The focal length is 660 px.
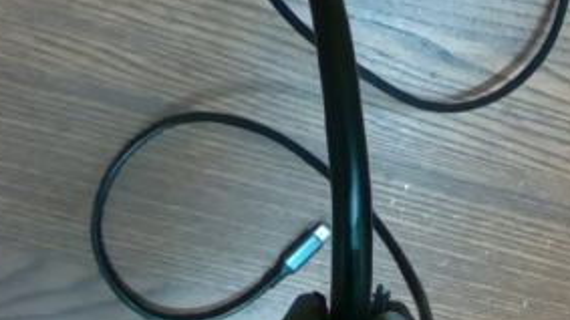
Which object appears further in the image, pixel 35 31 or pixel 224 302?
pixel 224 302

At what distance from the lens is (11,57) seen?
330 mm

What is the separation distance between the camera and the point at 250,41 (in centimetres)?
33.3

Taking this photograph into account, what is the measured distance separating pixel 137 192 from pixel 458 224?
170mm

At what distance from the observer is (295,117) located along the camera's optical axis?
1.118 ft

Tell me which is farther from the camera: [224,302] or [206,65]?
[224,302]

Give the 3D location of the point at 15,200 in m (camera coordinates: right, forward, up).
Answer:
(-0.132, 0.343, -0.019)

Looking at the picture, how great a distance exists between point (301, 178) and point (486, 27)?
0.417ft

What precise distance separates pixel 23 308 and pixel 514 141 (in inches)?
10.59

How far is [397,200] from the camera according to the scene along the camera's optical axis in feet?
1.15

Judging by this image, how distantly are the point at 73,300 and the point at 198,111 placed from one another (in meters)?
0.12

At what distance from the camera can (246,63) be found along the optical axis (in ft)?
1.10

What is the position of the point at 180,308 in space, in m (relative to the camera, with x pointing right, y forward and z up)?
(-0.053, 0.356, -0.076)

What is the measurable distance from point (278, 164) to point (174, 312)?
95 mm

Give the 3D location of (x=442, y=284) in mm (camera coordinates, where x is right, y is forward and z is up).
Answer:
(87, 360, -68)

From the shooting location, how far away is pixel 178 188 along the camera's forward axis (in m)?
0.34

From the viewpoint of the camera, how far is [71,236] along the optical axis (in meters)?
0.35

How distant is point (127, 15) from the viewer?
328 mm

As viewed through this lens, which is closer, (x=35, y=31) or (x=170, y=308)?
(x=35, y=31)

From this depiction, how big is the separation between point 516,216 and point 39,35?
0.27 m

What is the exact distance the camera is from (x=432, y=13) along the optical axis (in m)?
0.33
